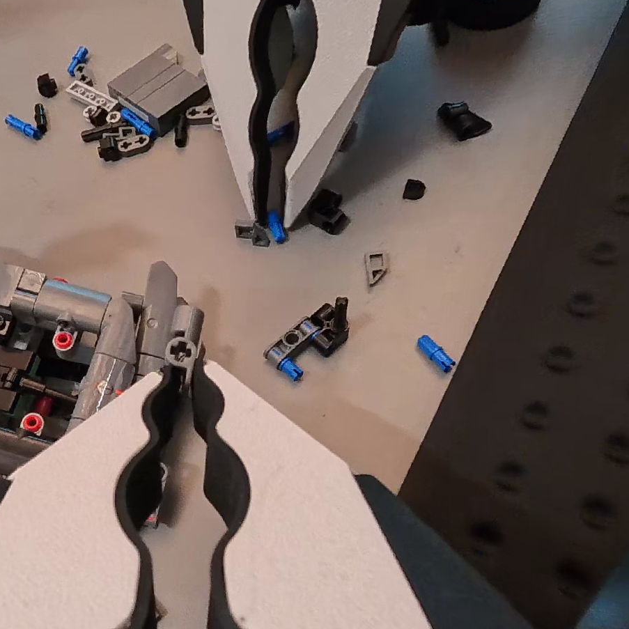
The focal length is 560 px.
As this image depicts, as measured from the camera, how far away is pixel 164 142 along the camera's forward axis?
284mm

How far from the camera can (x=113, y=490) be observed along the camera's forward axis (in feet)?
0.273

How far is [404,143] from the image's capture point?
11.00 inches

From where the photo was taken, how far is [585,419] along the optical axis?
0.623 ft

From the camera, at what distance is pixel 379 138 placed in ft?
0.922

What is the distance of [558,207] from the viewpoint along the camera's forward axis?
24.2 cm

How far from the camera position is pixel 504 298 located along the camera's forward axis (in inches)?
8.87

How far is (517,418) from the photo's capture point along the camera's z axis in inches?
7.49

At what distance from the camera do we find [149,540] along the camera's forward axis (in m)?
0.182
